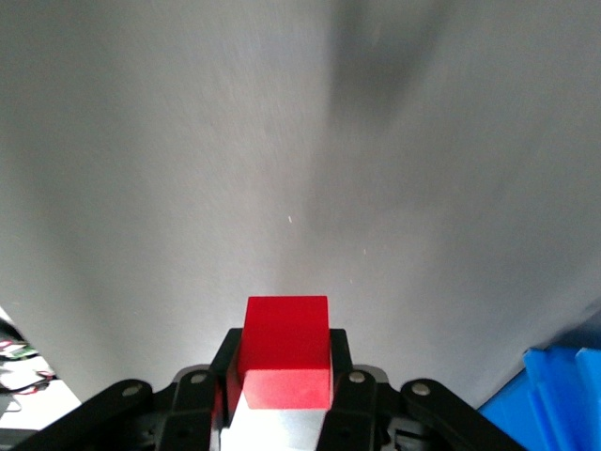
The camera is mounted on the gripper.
Tell me how far into the scene the red cube at (285, 352) sits, measured from the camera. No need to be exact. Write numbers in words. -> Fourteen centimetres
Is the surface at (38, 185) less than 47 centimetres from the camera? Reply YES or NO. -> YES
The surface at (346, 365) vs the surface at (470, 229): is the first one farther from the camera? Reply YES or NO. -> NO
which is deeper the surface at (404, 433) or the surface at (171, 74) -> The surface at (171, 74)
Give the 3D distance separating the red cube at (285, 352) and the surface at (515, 336). No need to be exact. Write numbers in words. -> Thirty-five centimetres
So how far is the surface at (171, 74) from the surface at (346, 365)? No need to be exact. Write numbers in words. -> Nineteen centimetres
